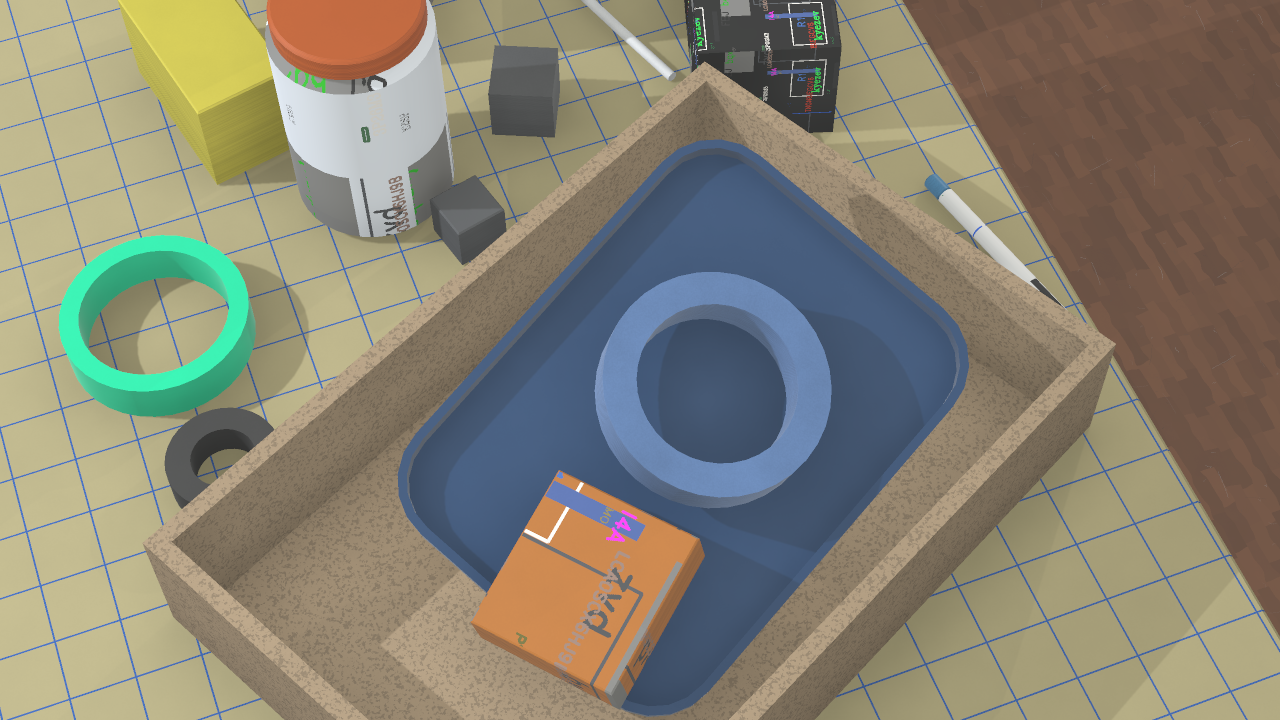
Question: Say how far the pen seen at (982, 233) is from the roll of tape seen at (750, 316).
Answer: 18.9 cm

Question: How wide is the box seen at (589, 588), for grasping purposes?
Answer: 7.7 cm

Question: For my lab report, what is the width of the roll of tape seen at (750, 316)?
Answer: 11.1 cm

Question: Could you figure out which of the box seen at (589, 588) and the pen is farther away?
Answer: the pen

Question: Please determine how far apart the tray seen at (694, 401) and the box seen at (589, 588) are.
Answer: 11.2 cm

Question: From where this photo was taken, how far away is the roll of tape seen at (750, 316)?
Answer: 102.8 cm

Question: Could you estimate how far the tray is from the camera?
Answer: 104.4 cm

